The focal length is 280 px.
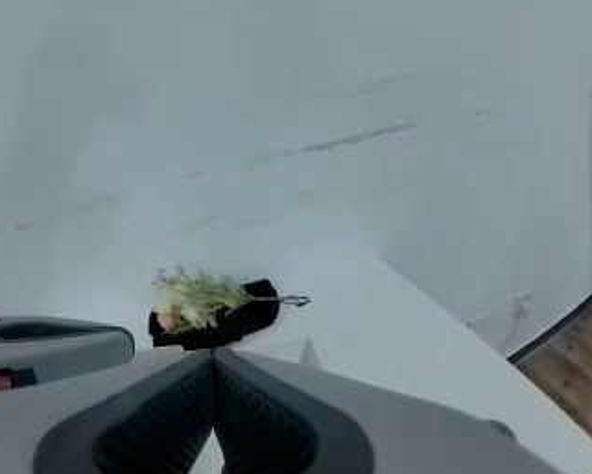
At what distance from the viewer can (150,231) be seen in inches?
22.28

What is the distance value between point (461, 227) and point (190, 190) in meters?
0.75

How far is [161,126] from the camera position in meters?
0.50

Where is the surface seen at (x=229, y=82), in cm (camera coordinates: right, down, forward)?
(-12.5, -32.5, 51.7)

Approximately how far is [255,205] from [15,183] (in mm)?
597

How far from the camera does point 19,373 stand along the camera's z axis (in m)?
0.09

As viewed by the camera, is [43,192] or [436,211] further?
[436,211]

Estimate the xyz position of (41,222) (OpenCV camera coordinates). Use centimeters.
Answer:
(-59.9, -2.4, 48.1)

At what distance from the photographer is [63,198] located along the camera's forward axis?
0.48 metres

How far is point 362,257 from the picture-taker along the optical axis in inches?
28.88

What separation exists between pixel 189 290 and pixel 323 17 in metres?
0.67

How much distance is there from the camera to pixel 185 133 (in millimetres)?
524

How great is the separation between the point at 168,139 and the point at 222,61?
203 millimetres

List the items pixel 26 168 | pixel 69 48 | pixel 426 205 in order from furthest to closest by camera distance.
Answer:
pixel 426 205 > pixel 26 168 > pixel 69 48

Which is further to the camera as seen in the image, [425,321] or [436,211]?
[436,211]

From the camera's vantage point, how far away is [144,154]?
51.1 cm

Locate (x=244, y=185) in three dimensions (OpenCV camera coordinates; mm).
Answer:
(-110, -113, 594)

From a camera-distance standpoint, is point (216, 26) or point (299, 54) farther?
point (299, 54)

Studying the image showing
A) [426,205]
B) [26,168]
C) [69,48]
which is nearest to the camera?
[69,48]

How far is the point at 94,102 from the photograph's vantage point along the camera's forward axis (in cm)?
44.4

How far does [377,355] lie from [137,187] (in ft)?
1.87

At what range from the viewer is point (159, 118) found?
1.635 ft

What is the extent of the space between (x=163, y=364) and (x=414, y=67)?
0.78m
